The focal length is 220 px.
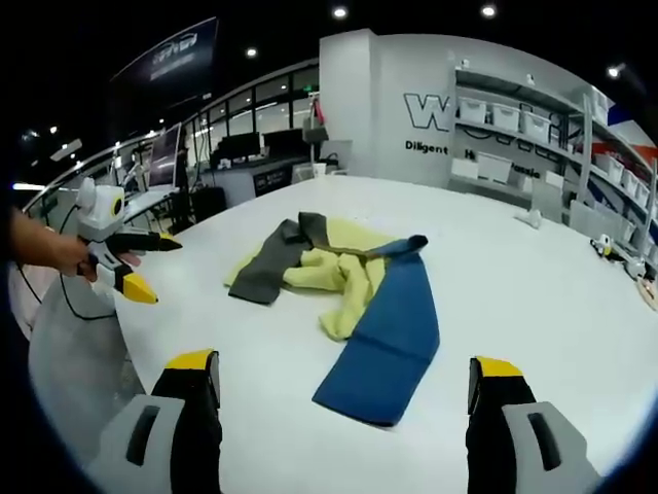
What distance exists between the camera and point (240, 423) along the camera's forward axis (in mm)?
151

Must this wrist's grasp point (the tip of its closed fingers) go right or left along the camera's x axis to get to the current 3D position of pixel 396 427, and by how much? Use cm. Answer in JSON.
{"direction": "right", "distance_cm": 4.1}

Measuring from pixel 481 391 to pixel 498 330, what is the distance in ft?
0.819

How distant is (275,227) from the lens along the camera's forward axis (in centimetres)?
54.7

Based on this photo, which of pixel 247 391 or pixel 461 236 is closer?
pixel 247 391

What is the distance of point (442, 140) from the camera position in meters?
2.105

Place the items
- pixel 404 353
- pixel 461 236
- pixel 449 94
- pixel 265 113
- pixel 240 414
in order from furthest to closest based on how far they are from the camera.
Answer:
pixel 265 113 > pixel 449 94 > pixel 461 236 > pixel 404 353 > pixel 240 414

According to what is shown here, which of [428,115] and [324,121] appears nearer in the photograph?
[428,115]

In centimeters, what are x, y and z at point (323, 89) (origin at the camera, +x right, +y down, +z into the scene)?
(-22.8, -216.4, 217.9)

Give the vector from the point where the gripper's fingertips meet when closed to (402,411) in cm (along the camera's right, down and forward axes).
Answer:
(4.8, 9.3, 3.8)

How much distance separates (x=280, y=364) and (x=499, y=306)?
1.099ft

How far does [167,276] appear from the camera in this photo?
0.363 m

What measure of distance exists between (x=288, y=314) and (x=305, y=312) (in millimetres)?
25

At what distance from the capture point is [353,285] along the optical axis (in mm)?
300

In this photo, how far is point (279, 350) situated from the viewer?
237 millimetres

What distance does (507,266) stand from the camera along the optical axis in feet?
1.236

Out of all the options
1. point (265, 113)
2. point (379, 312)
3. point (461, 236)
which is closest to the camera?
point (379, 312)

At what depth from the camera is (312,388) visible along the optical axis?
19.6cm

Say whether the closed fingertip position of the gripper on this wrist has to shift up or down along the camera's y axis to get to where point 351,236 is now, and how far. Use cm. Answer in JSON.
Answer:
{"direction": "up", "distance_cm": 10.0}

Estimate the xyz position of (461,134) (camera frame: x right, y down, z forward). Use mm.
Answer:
(1398, -1433, 1956)

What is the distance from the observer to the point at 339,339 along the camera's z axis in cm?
25.0

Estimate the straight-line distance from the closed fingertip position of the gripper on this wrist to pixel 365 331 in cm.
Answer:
12.8

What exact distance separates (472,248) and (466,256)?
0.052 meters

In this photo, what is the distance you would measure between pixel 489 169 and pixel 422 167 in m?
0.877

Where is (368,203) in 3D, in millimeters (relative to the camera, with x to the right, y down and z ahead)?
(92, -181, 710)

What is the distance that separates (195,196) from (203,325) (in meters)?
2.831

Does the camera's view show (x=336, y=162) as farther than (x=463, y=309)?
Yes
